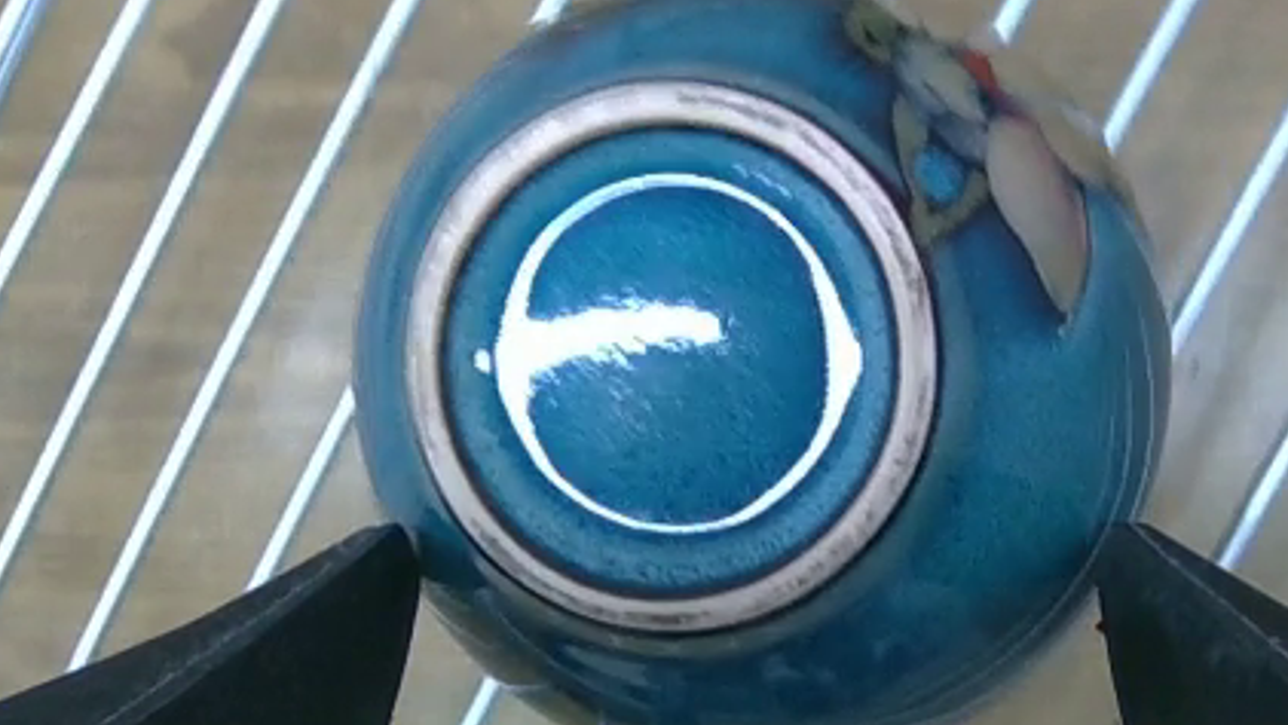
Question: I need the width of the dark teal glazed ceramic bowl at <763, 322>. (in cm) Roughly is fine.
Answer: Looks like 9 centimetres.

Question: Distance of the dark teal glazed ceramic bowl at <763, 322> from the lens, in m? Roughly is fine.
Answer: 0.12 metres from the camera.

